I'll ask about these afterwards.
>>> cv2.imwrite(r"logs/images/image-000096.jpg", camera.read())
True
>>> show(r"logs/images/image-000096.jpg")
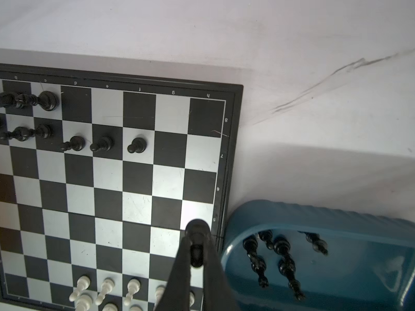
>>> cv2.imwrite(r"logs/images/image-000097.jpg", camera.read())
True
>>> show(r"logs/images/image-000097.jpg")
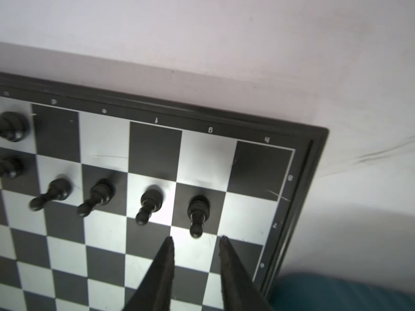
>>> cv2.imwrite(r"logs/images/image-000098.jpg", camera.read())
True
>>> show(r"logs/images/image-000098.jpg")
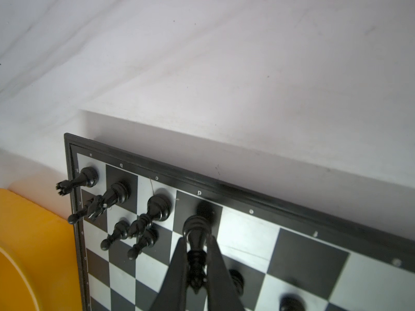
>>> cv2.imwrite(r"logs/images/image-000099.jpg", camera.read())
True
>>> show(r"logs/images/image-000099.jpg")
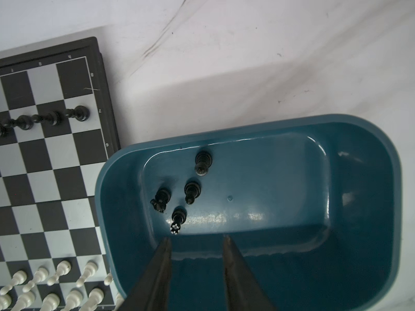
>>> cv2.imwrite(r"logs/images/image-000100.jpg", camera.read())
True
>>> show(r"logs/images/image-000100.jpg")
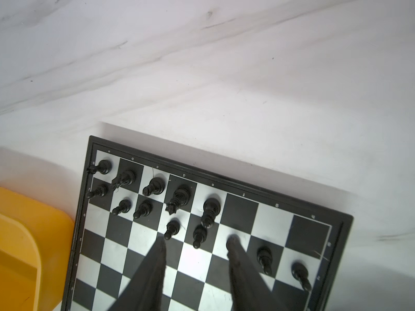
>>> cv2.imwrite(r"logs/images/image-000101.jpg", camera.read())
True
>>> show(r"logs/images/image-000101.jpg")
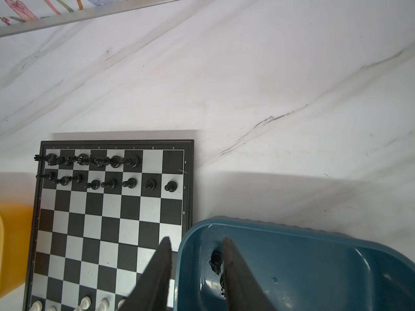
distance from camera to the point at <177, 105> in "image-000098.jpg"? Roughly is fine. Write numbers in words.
thirteen centimetres
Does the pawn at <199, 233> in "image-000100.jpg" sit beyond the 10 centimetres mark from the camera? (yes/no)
yes
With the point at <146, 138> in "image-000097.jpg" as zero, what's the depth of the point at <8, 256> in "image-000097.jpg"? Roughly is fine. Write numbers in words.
four centimetres
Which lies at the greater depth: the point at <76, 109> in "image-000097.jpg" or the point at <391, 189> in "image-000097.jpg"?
the point at <391, 189> in "image-000097.jpg"
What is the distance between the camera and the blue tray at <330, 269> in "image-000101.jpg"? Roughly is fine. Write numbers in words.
twenty-four centimetres
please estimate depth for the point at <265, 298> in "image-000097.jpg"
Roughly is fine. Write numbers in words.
fifteen centimetres
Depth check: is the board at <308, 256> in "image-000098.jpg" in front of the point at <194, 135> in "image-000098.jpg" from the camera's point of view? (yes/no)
yes
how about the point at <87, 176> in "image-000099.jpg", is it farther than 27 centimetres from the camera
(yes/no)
no
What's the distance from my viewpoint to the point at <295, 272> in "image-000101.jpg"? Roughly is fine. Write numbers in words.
twenty-five centimetres
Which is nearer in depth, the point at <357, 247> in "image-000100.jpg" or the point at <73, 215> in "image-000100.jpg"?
the point at <357, 247> in "image-000100.jpg"
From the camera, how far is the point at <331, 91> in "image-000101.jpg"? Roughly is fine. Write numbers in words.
twenty-six centimetres
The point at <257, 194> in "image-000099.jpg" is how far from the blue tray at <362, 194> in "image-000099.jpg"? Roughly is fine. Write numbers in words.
nine centimetres
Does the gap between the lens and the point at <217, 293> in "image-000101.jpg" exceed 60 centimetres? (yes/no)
no
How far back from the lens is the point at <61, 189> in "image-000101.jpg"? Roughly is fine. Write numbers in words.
thirty-one centimetres
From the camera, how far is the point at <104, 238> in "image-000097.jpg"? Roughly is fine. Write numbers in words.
fourteen centimetres
